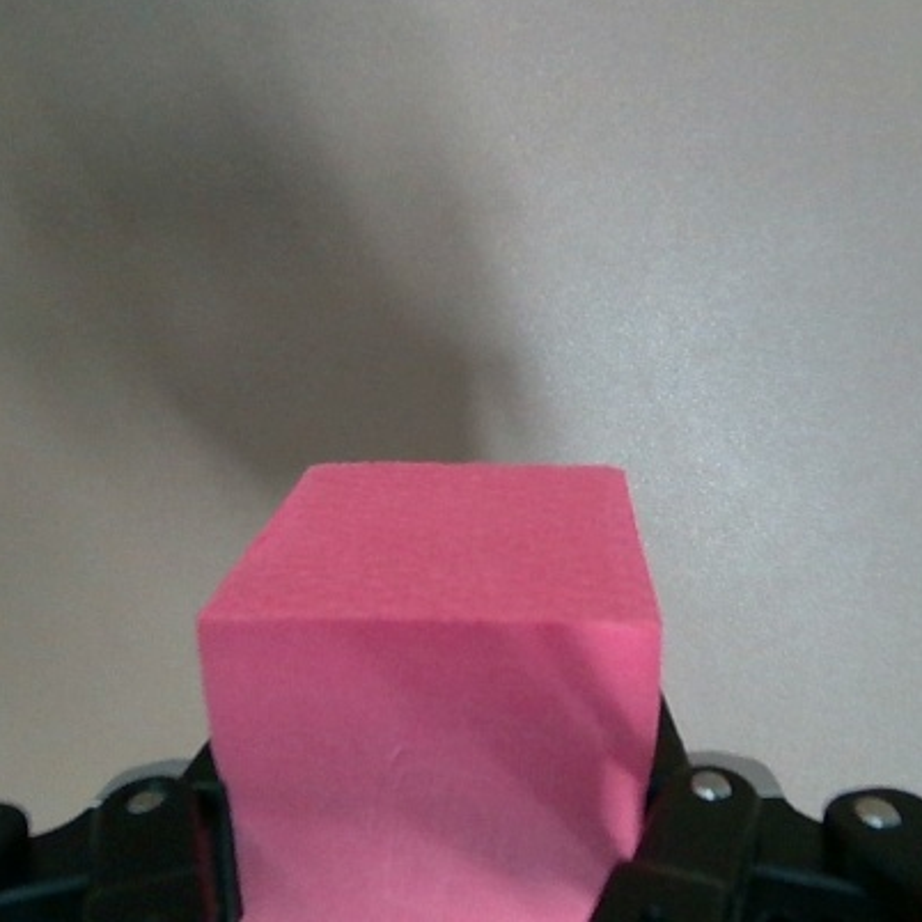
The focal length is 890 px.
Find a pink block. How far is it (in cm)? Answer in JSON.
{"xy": [430, 647], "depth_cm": 11.0}
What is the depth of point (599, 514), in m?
0.143
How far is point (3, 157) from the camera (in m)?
0.235
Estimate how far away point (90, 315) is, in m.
0.242
